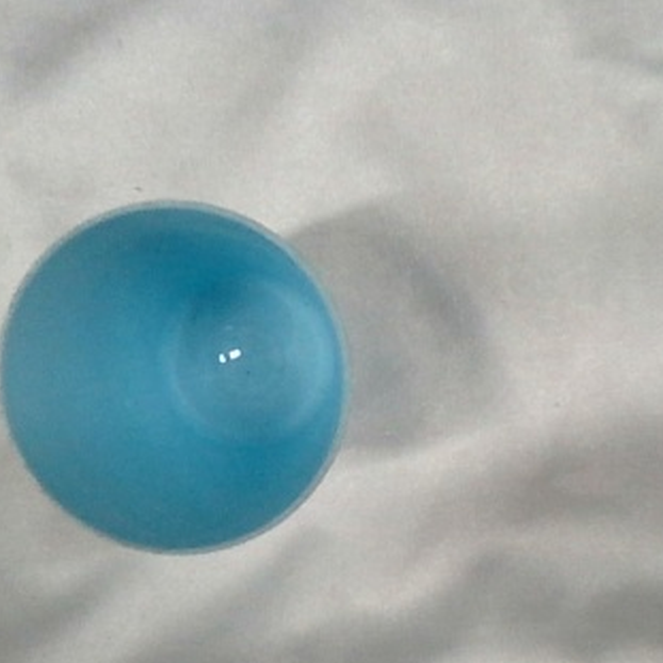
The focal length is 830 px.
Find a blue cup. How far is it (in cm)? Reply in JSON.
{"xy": [175, 378], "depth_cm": 25.8}
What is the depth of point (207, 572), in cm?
26.3
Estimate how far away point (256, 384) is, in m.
0.257
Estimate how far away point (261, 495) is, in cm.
21.0
